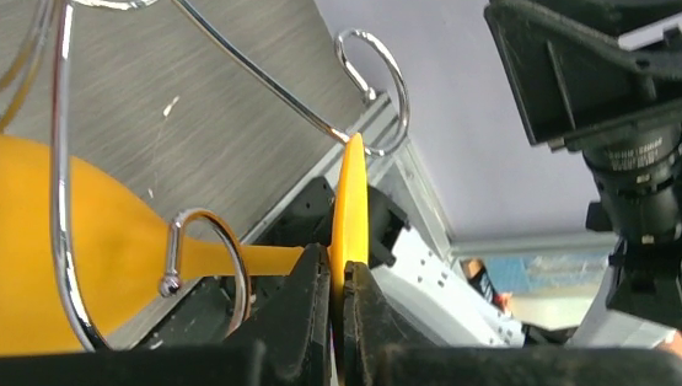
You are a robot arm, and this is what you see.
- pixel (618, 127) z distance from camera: 28.3 cm
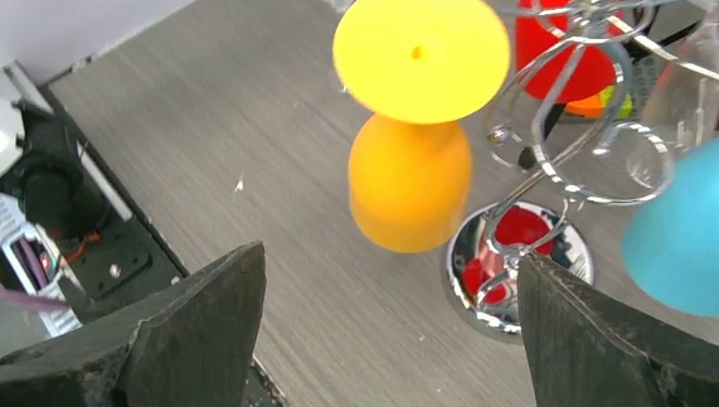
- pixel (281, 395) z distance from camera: 50.8 cm
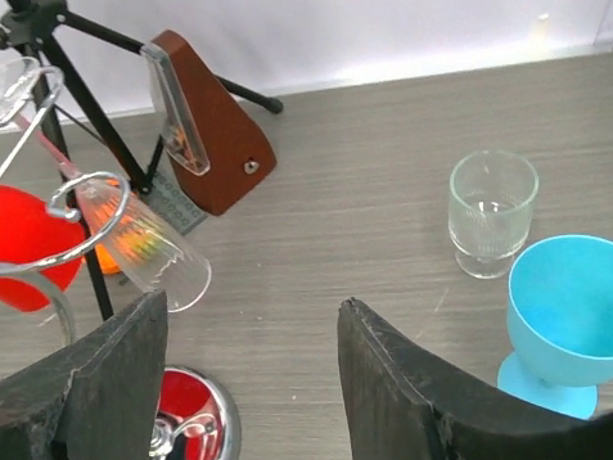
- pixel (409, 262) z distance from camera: 57.2 cm
